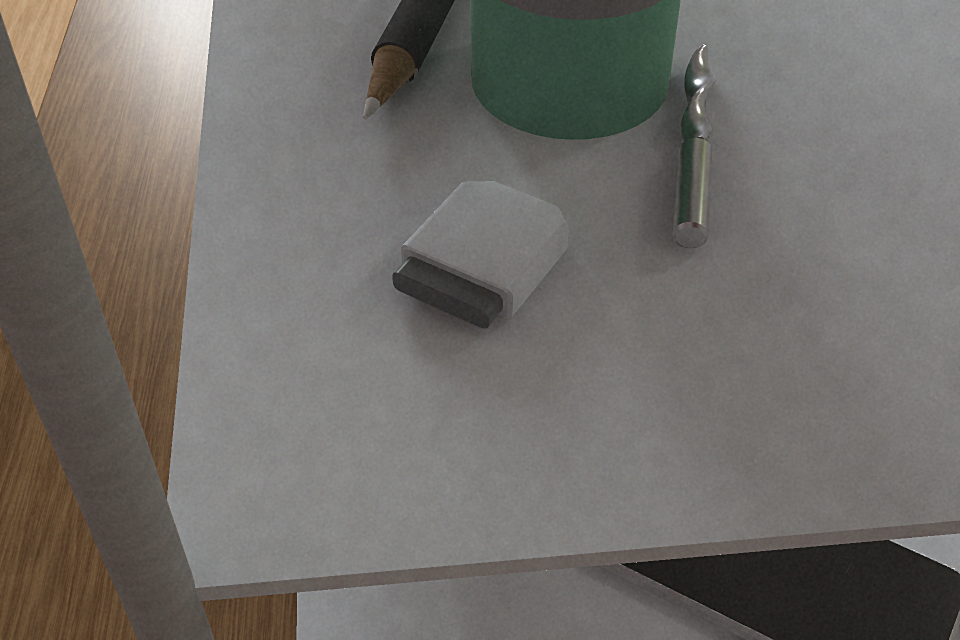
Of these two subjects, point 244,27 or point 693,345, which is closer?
point 693,345

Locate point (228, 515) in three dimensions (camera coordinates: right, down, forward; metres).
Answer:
(-0.054, 0.042, 0.258)

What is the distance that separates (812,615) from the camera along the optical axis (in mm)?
501

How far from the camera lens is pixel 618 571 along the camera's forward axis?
20.44 inches

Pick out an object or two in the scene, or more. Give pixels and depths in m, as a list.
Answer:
- plug [482, 252]: 0.298 m

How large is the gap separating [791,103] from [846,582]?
244 millimetres

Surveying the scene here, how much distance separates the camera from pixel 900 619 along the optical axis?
0.500m

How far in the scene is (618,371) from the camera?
0.936ft

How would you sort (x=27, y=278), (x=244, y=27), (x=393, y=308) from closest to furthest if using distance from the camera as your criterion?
(x=27, y=278) → (x=393, y=308) → (x=244, y=27)

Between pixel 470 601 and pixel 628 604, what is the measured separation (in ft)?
0.222

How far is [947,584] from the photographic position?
51.1cm

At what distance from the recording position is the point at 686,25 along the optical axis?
15.11 inches

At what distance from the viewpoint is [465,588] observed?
1.704ft

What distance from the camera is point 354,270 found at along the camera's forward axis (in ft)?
1.013

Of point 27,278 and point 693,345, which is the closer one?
point 27,278

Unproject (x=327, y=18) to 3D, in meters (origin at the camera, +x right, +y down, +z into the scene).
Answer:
(-0.049, -0.097, 0.387)

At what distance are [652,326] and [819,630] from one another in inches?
10.12

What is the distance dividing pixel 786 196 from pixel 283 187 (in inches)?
5.43
